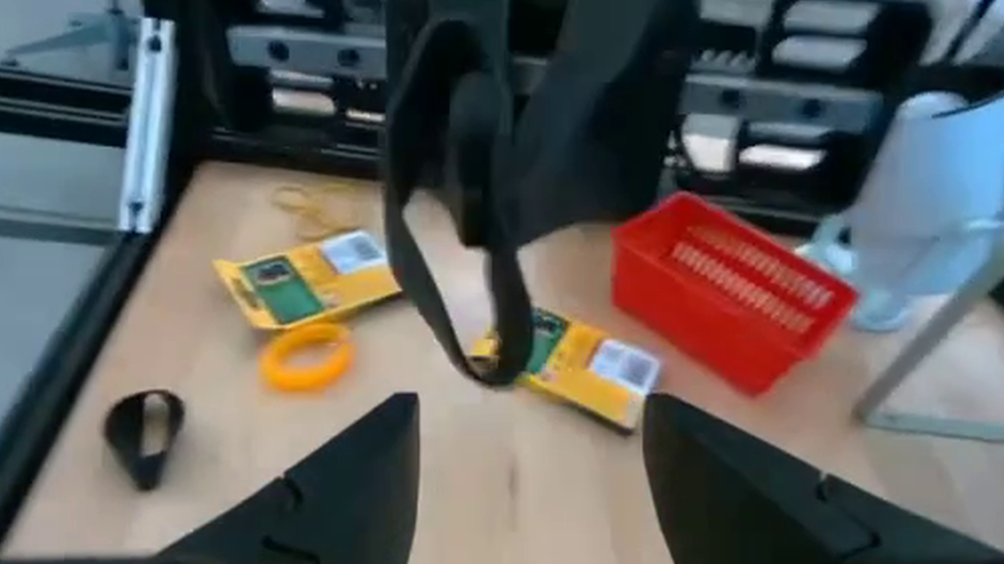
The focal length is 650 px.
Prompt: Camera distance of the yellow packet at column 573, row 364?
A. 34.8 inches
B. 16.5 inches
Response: B.

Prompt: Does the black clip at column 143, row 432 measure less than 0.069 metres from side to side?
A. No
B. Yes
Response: B.

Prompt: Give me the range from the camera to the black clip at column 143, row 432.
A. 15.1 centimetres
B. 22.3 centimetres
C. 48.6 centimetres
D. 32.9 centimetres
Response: D.

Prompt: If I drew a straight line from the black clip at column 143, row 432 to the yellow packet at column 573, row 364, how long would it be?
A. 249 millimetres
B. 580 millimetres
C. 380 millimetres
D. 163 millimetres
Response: A.

